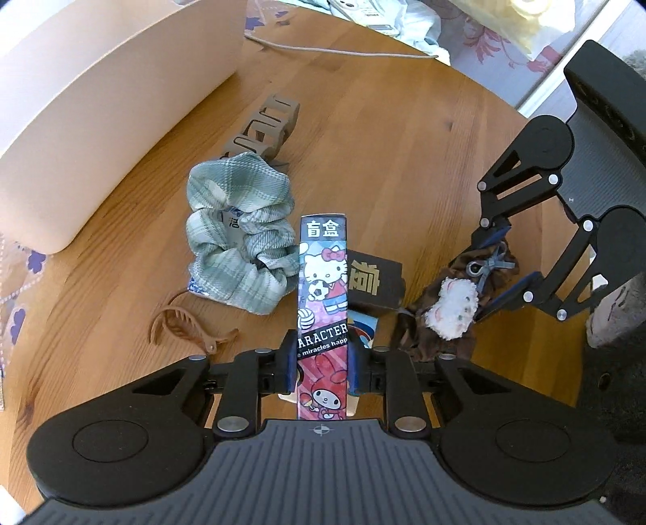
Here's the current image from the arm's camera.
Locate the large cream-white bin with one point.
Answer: (101, 93)
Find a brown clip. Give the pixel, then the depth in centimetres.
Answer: (181, 327), 17.3 cm
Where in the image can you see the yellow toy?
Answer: Not in the image.
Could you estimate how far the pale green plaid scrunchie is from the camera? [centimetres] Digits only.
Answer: 15.3
